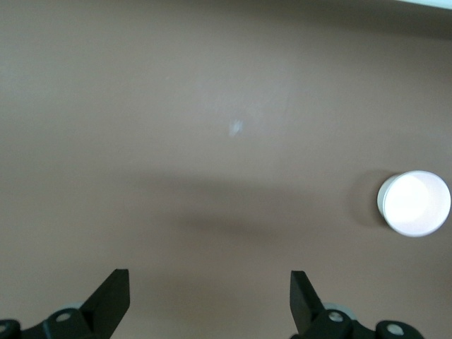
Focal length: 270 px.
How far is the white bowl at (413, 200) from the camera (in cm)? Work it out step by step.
Physical span ≈ 12.4 cm
Edges: (413, 171), (413, 236)
Span in the image = 236 − 171 = 65 px
Distance from the camera = focal length × physical span / span in the image = 270 × 12.4 / 65 = 51.5 cm
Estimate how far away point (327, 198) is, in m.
0.544
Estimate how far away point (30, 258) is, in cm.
57.1
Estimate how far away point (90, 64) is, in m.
0.516
